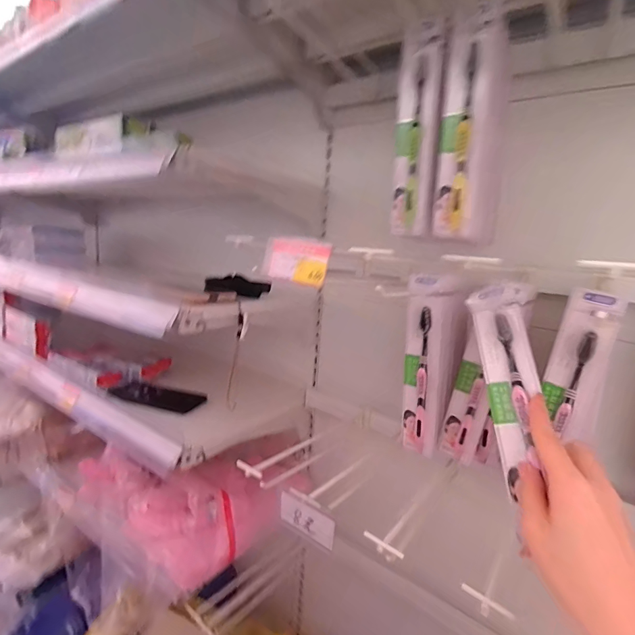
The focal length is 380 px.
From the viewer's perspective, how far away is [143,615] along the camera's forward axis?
2.678ft

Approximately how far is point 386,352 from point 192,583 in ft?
1.681

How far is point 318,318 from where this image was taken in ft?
2.512

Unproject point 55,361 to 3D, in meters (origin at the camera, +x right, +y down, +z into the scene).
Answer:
(-0.552, 0.092, 0.795)

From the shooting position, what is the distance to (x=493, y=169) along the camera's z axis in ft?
1.829

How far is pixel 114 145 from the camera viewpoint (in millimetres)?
534

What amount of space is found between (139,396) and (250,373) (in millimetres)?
203

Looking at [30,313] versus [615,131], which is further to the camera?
[30,313]

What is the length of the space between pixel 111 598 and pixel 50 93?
38.43 inches

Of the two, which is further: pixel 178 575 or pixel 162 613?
pixel 162 613

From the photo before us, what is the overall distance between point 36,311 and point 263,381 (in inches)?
31.18

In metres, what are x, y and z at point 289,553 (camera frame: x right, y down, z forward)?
(-0.053, 0.450, 0.718)

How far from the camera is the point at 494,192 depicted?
0.576 m

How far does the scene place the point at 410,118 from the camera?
17.73 inches

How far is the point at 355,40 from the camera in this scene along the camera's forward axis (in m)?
0.506

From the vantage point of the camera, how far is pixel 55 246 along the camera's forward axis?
953mm

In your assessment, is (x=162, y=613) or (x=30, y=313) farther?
(x=30, y=313)

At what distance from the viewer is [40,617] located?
3.071 ft

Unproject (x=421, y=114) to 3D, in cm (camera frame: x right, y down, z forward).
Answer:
(12.2, -23.7, 44.0)

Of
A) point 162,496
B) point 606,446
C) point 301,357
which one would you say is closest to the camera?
point 606,446

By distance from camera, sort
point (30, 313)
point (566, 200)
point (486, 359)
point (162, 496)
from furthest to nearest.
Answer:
point (30, 313)
point (162, 496)
point (566, 200)
point (486, 359)

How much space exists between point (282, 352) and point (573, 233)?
525mm

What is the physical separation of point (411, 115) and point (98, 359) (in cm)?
73.5
